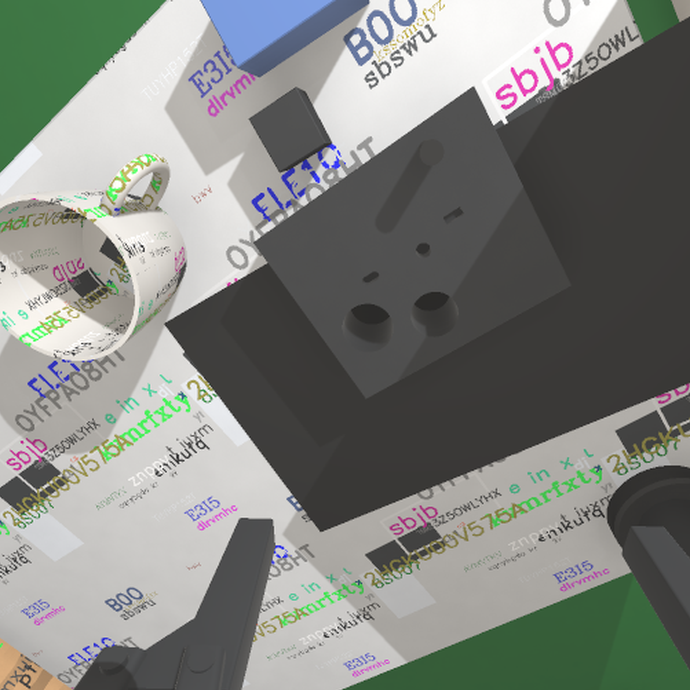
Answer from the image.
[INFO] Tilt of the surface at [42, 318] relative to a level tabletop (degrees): 88°
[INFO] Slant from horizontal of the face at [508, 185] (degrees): 0°
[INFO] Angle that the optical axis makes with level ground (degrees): 68°
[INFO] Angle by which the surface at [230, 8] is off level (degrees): 0°
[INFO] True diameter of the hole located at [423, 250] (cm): 1 cm
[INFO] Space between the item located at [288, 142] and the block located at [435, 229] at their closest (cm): 2 cm
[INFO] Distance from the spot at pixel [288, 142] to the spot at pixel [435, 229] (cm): 10 cm
